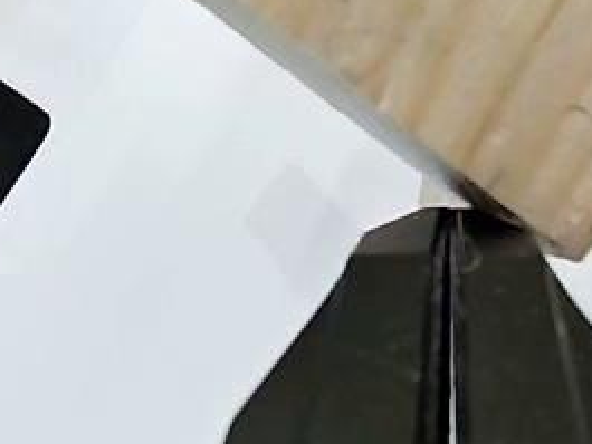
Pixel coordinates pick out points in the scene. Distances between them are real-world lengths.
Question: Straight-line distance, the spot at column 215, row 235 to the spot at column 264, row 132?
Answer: 0.066 meters.

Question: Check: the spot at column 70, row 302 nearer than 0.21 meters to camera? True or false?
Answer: False.

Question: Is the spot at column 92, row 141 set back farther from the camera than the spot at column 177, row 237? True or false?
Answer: True.

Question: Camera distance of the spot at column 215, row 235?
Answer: 0.405 meters.

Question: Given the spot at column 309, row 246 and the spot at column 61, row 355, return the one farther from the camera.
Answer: The spot at column 61, row 355.

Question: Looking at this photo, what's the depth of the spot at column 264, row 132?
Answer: 0.410 meters.

